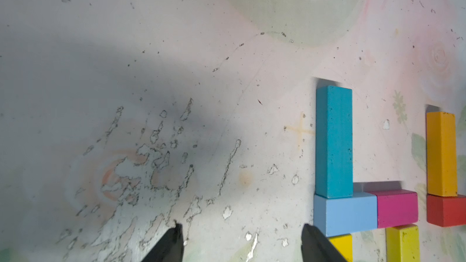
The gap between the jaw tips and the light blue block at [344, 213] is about 111 millimetres.
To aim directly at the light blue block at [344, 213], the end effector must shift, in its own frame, down.
